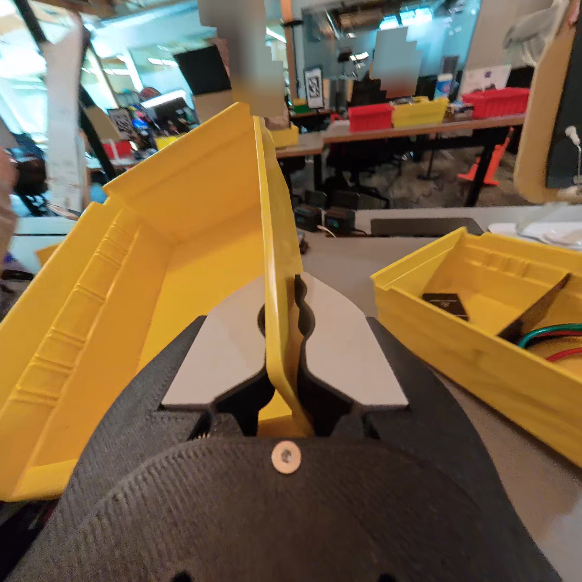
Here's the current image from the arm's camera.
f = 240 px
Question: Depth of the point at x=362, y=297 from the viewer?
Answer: around 0.453 m

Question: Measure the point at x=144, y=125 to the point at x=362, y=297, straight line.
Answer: around 2.060 m

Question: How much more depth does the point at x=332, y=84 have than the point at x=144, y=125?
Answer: around 1.091 m

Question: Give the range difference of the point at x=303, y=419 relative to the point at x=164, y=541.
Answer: around 0.057 m

